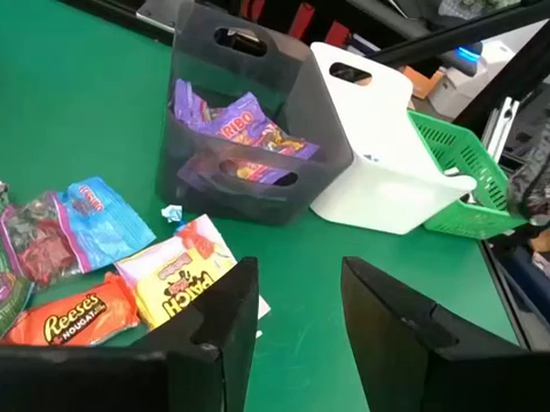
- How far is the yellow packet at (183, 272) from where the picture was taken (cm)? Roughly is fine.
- Roughly 23 cm.
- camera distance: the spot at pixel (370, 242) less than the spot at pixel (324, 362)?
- No.
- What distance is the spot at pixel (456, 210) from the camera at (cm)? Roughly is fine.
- Roughly 37 cm.
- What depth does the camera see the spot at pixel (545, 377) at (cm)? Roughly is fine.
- Roughly 4 cm.
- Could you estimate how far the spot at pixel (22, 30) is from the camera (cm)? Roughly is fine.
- Roughly 34 cm.
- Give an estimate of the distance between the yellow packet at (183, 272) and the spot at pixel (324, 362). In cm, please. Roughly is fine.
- Roughly 11 cm.
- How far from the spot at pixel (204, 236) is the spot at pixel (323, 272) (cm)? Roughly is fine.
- Roughly 11 cm.
